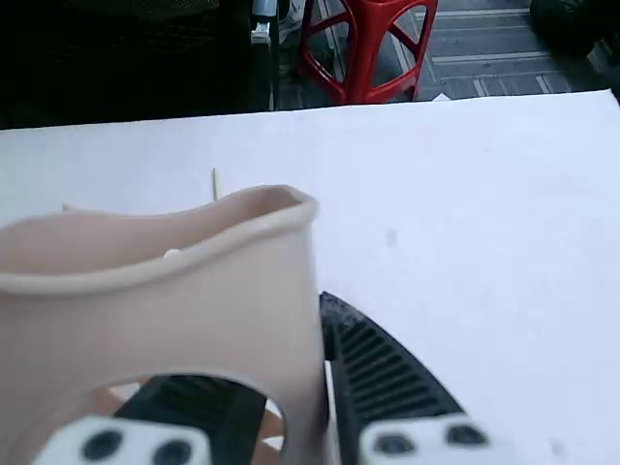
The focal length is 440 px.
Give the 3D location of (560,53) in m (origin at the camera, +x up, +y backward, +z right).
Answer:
(0.712, -1.739, 0.951)

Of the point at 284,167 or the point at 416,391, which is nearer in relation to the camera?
the point at 416,391

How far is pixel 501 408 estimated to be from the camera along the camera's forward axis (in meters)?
0.35

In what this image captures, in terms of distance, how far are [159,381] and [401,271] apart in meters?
0.33

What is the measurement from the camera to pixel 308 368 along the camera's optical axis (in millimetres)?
105

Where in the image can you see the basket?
[195,263]

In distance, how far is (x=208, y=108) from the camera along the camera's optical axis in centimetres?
73.9

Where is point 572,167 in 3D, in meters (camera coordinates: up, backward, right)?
(0.071, -0.474, 0.271)

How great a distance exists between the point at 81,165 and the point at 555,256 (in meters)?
0.47

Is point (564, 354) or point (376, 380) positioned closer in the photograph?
point (376, 380)

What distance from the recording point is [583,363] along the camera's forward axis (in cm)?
37.6

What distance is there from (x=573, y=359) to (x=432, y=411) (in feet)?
1.17

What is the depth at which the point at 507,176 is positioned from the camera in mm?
462

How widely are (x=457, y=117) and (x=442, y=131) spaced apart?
0.03 metres

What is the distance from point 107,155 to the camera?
0.43 m

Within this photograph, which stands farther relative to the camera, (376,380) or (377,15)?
(377,15)

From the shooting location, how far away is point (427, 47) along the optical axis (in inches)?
66.43

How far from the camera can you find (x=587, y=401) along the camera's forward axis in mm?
362
